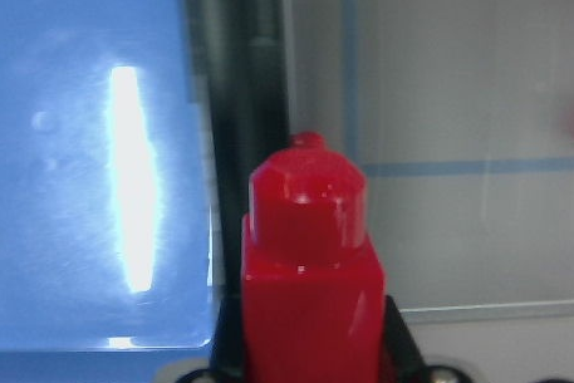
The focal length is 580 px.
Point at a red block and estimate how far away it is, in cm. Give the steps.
Position in the image: (312, 285)
Edge pixels: (243, 276), (383, 276)
Size in the image = 383 − 243 = 140 px
Real size ≈ 3.1 cm
Depth = focal length × real size / size in the image = 580 × 3.1 / 140 = 12.8 cm
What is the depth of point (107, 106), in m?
0.388
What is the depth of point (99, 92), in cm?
38.6
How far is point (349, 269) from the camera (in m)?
0.129
